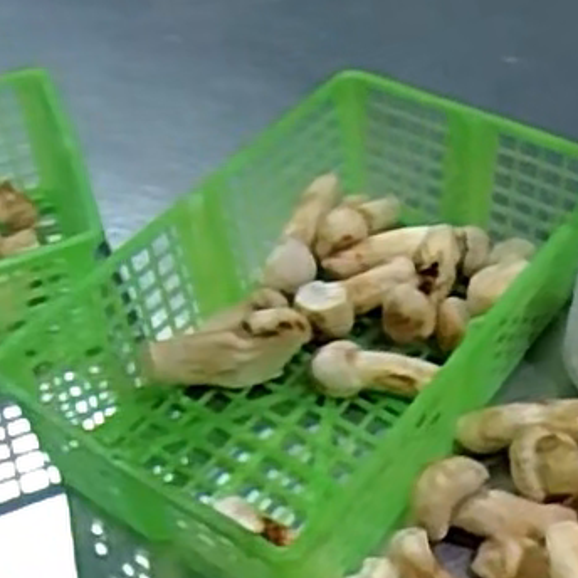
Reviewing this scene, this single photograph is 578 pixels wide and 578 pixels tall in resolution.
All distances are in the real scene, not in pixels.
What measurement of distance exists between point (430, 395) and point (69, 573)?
0.220 m

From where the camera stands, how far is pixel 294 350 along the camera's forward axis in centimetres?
66.9

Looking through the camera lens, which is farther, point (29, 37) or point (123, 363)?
point (29, 37)

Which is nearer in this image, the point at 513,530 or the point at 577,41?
the point at 513,530

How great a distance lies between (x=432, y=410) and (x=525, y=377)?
4.97 inches

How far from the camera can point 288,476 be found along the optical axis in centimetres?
63.1

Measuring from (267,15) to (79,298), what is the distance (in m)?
0.476

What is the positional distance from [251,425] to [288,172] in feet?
0.621

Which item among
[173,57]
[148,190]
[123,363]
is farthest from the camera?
[173,57]

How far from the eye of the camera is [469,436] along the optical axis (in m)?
0.627

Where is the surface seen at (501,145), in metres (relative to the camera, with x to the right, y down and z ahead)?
(0.138, -0.093, 0.700)

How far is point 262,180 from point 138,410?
0.612 feet

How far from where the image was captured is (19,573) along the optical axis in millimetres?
609

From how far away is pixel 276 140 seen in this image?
739 millimetres

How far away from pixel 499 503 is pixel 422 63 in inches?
20.53

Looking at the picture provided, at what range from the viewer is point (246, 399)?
67.1 cm

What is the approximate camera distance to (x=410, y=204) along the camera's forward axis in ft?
2.526

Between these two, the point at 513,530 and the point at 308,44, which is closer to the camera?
the point at 513,530

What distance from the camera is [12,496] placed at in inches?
25.39

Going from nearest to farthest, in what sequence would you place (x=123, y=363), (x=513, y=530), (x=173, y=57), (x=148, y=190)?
(x=513, y=530) < (x=123, y=363) < (x=148, y=190) < (x=173, y=57)

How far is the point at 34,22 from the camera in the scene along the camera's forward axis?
39.94 inches

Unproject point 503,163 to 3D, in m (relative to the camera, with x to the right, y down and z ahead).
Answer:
(0.140, -0.082, 0.707)

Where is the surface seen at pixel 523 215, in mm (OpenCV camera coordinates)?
(155, -49, 720)
